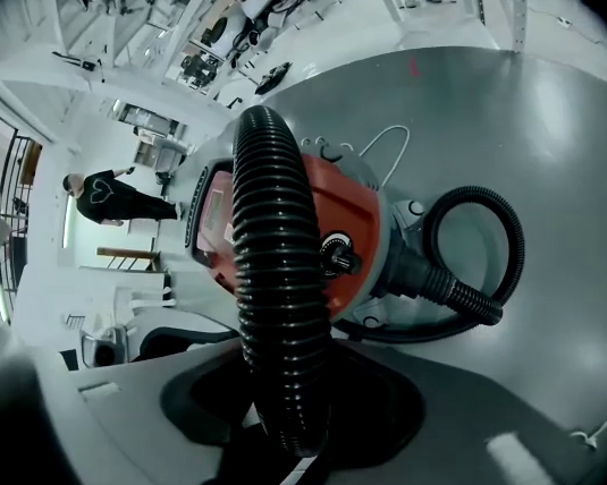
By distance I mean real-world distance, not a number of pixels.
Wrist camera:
The distance from the point at <321, 113> to the point at <387, 269> is 80.1 centimeters.
A string stretched from the point at <391, 316> to the point at <395, 108> would measure 69.9 centimeters.
Looking through the camera, the point at <321, 113> is about 70.0 centimeters away.
The camera sees the point at <391, 316> at a depth of 44.0 centimeters.
The distance between the lens and the point at <387, 269> is 20.3 centimeters.
From where the picture was taken, the point at <448, 240> is about 38.6 centimeters away.
